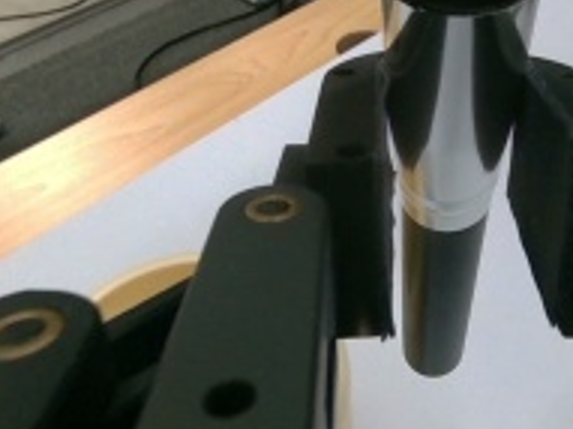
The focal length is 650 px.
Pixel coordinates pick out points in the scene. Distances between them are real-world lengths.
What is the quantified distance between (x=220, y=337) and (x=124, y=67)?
1826 millimetres

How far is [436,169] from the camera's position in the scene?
107 mm

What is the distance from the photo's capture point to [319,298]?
0.066m

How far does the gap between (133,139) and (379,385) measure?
0.268 m

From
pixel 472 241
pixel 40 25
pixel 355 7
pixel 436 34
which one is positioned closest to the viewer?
pixel 436 34

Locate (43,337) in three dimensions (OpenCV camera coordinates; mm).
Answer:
(-22, 11, 68)

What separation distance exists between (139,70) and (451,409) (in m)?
1.615

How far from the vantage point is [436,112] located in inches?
3.89

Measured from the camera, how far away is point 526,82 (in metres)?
0.099

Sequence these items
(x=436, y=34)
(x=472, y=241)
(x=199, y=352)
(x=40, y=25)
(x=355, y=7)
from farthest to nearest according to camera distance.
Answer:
(x=40, y=25)
(x=355, y=7)
(x=472, y=241)
(x=436, y=34)
(x=199, y=352)

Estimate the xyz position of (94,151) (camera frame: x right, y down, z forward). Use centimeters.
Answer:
(-12.9, -4.4, 48.1)

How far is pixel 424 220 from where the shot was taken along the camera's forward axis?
12.2 centimetres

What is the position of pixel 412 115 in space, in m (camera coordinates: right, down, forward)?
(0.020, -0.016, 0.102)

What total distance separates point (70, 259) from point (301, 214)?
327 millimetres

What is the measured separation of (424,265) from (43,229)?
13.58 inches

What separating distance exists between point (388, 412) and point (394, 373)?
0.020 meters

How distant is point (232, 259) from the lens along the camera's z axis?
0.073m

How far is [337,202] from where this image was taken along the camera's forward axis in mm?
85

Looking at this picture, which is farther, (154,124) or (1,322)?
(154,124)

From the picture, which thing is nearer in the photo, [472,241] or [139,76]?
[472,241]

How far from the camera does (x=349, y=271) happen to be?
0.088 m

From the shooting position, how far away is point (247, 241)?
7.5cm

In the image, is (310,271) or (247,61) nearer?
(310,271)
